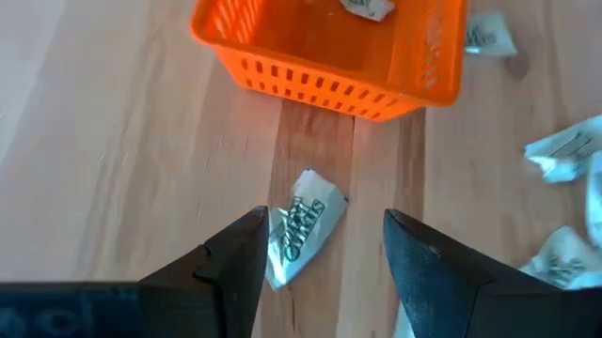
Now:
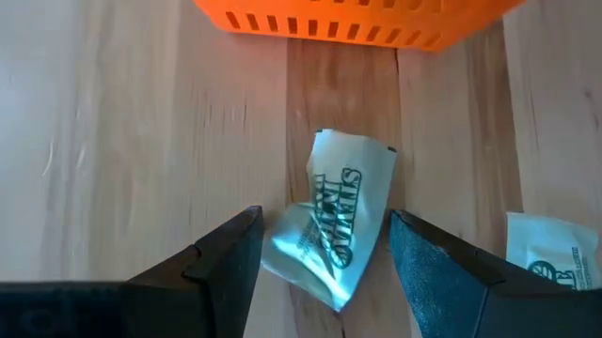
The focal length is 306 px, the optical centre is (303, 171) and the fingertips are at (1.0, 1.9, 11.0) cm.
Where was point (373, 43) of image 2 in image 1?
[339, 110]
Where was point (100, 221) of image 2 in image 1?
[132, 204]
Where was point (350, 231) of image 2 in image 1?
[304, 239]
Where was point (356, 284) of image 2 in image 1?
[293, 275]
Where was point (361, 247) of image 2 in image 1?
[307, 252]
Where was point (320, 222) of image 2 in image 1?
[288, 226]
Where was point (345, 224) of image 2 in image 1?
[303, 234]
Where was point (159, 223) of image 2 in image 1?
[175, 212]
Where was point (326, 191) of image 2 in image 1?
[299, 208]
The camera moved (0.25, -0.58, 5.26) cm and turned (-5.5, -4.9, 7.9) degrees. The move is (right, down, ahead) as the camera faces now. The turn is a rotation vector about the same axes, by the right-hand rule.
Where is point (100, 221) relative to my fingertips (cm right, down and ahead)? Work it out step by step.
Same point in image 1: (132, 204)
Lens distortion: small
With the camera's turn undone = (132, 204) rotated by (5.5, 4.9, -7.9) degrees = (170, 194)
Disparity in x = 170 − 100 = 70 px
Pixels from centre = 170 − 303 = -133 px
Depth = (focal length × move right − pixels from centre × move ahead) / disparity = (306 × 0.25 − (-133) × 5.26) / 70 = (76.5 − (-699.58)) / 70 = 776.08 / 70 = 11.1 cm
Right of the camera = (x − centre x) × depth / focal length = (100 − 303) × 11.1 / 306 = -7.4 cm
Down from the camera = (y − centre y) × depth / focal length = (221 − 171) × 11.1 / 306 = 1.8 cm
Offset = (right, down, depth) − fingertips = (-7.4, 1.8, 11.1) − (1.0, 1.9, 11.0) = (-8.4, -0.1, 0.1) cm
Between the fingers? no
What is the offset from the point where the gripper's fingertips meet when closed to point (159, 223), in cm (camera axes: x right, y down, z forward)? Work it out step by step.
Same point in image 1: (175, 212)
Lens distortion: small
With the camera's turn undone = (175, 212) rotated by (5.5, 4.9, -7.9) degrees = (210, 196)
Disparity in x = 210 − 159 = 51 px
Pixels from centre = 210 − 303 = -93 px
Depth = (focal length × move right − pixels from centre × move ahead) / disparity = (306 × 0.25 − (-93) × 5.26) / 51 = (76.5 − (-489.18)) / 51 = 565.68 / 51 = 11.1 cm
Right of the camera = (x − centre x) × depth / focal length = (159 − 303) × 11.1 / 306 = -5.2 cm
Down from the camera = (y − centre y) × depth / focal length = (223 − 171) × 11.1 / 306 = 1.9 cm
Offset = (right, down, depth) − fingertips = (-5.2, 1.9, 11.1) − (1.0, 1.9, 11.0) = (-6.2, 0.0, 0.1) cm
Between the fingers? no
